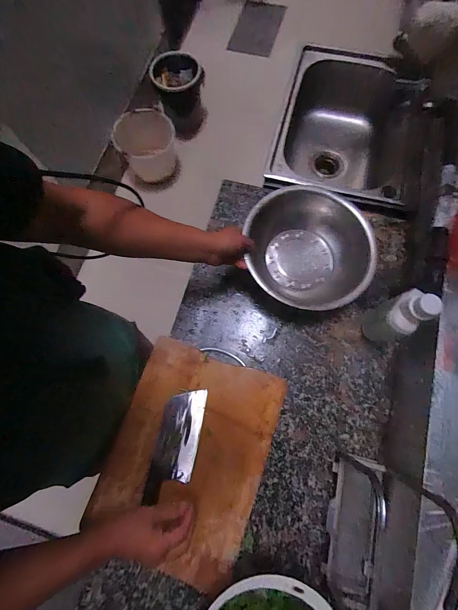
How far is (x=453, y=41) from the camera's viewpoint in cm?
62.9

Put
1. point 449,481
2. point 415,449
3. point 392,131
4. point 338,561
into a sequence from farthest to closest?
point 392,131
point 415,449
point 338,561
point 449,481

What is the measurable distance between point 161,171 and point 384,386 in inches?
53.55

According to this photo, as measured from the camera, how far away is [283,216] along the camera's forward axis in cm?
60.3

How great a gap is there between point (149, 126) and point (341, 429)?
1545 millimetres

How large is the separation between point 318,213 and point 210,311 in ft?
1.065

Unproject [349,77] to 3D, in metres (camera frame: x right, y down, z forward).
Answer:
(0.369, -0.697, 0.843)

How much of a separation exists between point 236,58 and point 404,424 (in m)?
2.317

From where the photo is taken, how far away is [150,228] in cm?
44.9

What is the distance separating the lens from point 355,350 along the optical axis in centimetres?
59.8

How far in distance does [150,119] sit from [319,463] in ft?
5.203

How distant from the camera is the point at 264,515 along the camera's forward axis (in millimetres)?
528

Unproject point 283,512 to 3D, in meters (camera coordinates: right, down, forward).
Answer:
(0.104, 0.398, 0.528)

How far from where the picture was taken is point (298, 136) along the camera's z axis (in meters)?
1.030

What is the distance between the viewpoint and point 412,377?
56.5 centimetres

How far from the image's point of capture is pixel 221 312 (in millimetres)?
635

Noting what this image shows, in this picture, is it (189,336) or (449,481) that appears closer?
(449,481)

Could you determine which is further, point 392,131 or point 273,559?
point 392,131

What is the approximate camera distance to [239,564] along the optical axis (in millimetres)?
498

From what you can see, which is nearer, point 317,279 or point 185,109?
point 317,279

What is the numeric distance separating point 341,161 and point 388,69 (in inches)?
9.74

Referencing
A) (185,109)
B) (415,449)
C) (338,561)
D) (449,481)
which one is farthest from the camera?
(185,109)

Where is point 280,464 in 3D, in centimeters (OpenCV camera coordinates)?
(10.2, 31.9, 54.8)
